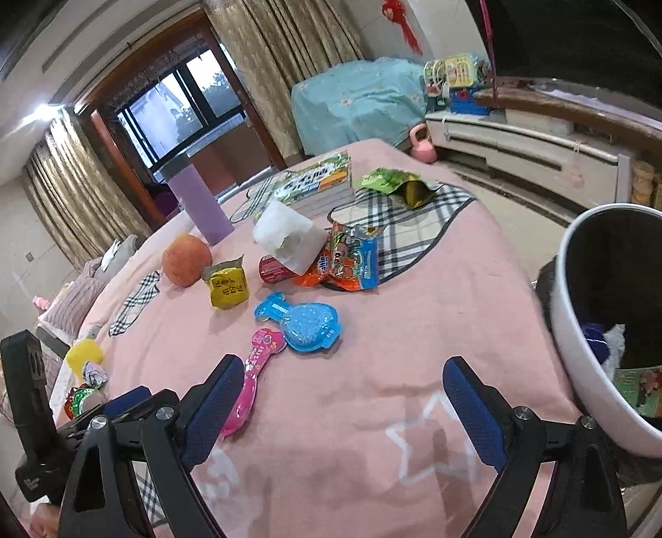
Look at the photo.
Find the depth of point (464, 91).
around 101.9 cm
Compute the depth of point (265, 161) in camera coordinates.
around 352.3 cm
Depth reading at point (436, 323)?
around 16.8 cm
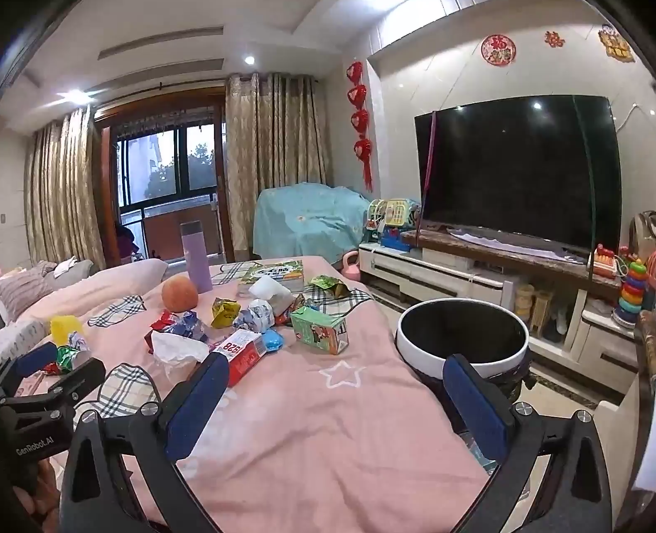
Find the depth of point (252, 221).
around 254.0 cm
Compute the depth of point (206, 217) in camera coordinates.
around 362.1 cm
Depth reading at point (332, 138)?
around 265.2 cm
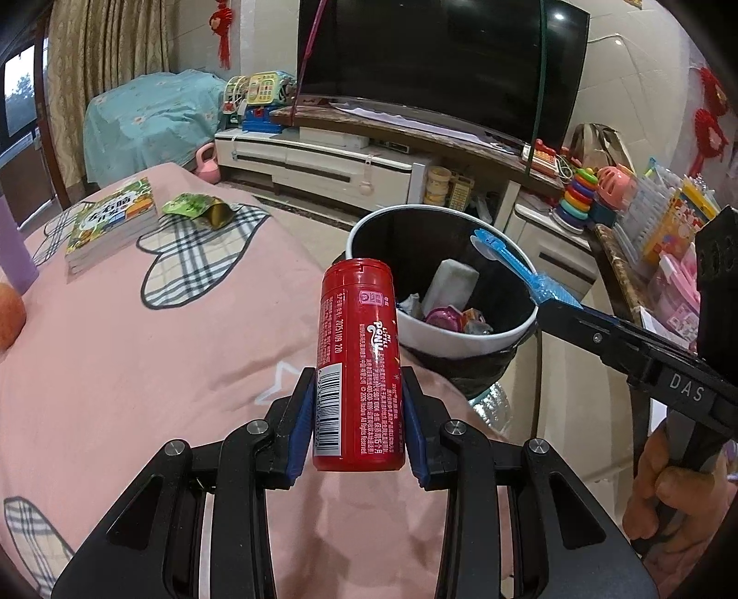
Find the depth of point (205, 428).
around 16.2 cm
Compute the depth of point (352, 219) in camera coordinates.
around 121.8 cm
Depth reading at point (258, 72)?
around 121.4 cm
